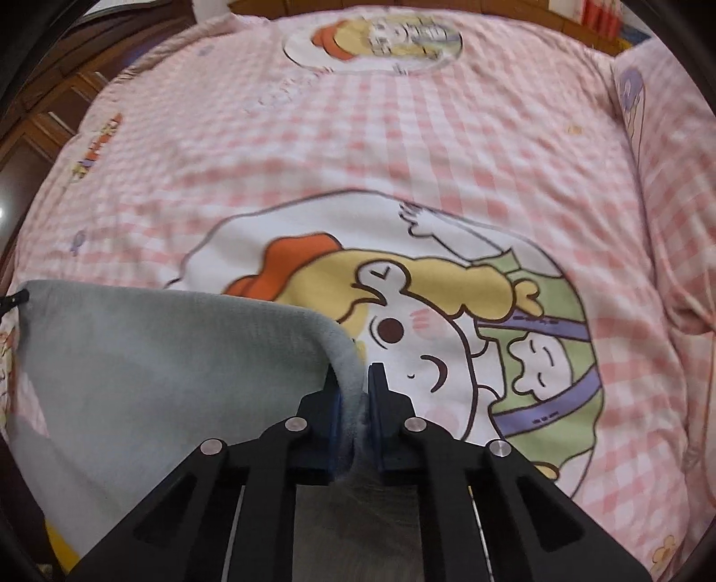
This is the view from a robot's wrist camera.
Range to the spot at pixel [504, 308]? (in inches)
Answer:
I'd say 6.1 inches.
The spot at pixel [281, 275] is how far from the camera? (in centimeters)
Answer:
About 17.9 centimeters.
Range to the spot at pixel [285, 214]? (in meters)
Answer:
Close to 0.200 meters.
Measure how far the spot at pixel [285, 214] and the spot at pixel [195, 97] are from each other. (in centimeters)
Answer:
roughly 44.8 centimeters
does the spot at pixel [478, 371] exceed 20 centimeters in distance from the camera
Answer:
No.
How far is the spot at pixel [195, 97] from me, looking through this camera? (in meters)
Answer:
Somewhere near 0.355 meters.
